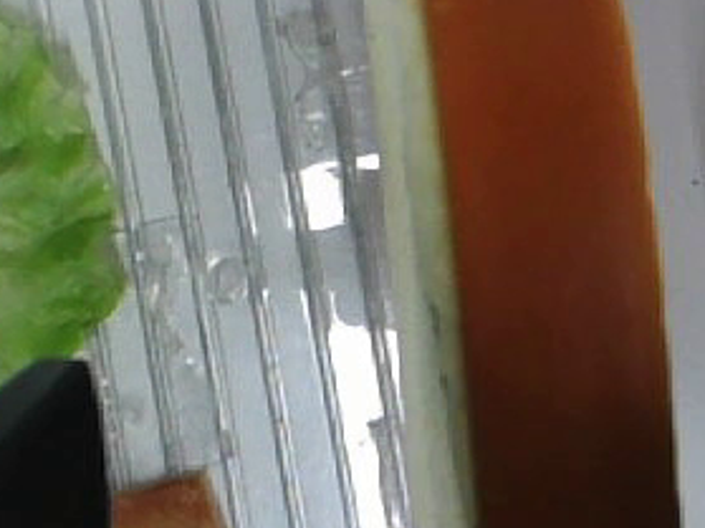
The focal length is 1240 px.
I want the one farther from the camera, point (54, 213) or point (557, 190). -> Point (54, 213).
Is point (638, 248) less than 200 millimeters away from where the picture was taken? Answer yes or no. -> Yes.
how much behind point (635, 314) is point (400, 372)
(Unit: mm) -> 140 millimeters.
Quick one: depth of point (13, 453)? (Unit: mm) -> 102 millimeters.
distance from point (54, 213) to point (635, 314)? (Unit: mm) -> 166 millimeters.
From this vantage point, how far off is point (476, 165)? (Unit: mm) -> 104 millimeters.
